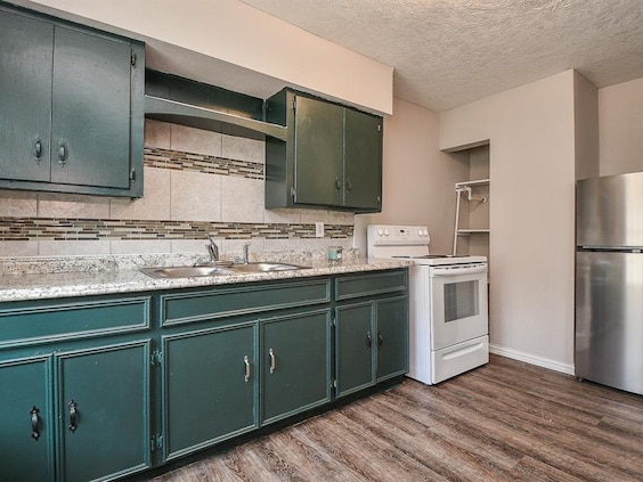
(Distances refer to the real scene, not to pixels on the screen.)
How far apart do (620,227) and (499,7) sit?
1.72 meters

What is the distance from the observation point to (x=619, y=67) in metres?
2.87

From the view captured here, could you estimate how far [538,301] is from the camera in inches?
123

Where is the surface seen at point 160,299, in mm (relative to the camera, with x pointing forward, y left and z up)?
(1630, 710, -257)

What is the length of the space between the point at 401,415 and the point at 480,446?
0.49 meters

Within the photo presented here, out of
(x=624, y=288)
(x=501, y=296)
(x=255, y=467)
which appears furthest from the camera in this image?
(x=501, y=296)

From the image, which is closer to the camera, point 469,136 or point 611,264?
point 611,264

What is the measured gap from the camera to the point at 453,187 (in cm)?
407

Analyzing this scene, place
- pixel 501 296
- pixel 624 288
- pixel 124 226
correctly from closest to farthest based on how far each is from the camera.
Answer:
pixel 124 226 < pixel 624 288 < pixel 501 296

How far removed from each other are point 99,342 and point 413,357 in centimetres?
211

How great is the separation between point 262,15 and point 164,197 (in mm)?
1248

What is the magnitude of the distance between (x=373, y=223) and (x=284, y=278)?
155 centimetres

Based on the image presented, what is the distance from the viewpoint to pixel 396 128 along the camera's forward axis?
3.53 meters

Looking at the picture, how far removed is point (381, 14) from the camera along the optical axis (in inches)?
87.5

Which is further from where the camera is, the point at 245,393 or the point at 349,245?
the point at 349,245

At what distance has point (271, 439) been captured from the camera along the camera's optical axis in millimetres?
1990

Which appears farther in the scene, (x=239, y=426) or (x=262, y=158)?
(x=262, y=158)

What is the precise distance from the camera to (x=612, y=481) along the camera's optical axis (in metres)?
1.59

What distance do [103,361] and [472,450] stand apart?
71.4 inches

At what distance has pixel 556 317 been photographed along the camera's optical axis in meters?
3.00

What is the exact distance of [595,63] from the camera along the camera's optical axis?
280 cm

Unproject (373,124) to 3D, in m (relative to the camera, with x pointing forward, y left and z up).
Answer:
(2.85, -0.41, 0.92)

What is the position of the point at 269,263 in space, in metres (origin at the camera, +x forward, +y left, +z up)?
(2.50, 0.35, -0.16)
